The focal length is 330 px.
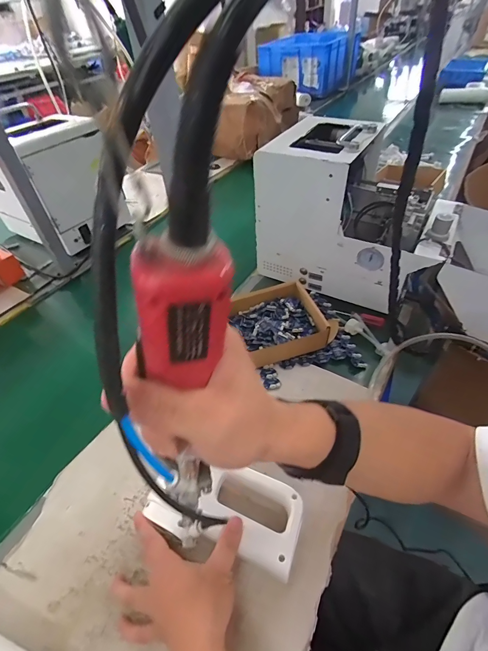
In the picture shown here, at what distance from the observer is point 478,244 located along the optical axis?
690mm

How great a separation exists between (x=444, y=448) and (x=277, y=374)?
292 millimetres

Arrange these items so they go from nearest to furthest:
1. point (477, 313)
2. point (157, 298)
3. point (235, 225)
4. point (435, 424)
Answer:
point (157, 298) → point (435, 424) → point (477, 313) → point (235, 225)

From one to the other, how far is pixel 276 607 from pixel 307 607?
3.4cm

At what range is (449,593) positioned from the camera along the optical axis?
1.415ft

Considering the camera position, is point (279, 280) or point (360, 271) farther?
point (279, 280)

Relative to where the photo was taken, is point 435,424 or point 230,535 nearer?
point 435,424

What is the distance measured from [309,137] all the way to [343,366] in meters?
0.43

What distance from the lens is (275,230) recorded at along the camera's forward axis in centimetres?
66.3

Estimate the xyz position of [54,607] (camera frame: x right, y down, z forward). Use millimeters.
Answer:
(-209, 311, 367)

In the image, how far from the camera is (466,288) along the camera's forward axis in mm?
551

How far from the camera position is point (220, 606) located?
0.32 meters

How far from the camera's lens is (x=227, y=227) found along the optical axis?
60.53 inches

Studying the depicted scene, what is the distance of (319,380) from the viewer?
0.56 meters

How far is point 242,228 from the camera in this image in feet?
5.03

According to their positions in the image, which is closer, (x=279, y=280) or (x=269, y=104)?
(x=279, y=280)

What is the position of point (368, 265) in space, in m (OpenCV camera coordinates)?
(0.228, -0.111, 0.609)

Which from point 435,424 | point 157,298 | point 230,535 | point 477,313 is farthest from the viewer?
point 477,313

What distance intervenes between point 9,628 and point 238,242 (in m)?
1.46

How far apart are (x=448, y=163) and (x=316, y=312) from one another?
1.18 m

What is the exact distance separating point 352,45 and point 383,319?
6.918 feet

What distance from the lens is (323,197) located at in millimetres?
567

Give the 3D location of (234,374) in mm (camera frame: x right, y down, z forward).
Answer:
(-5, 28, 186)
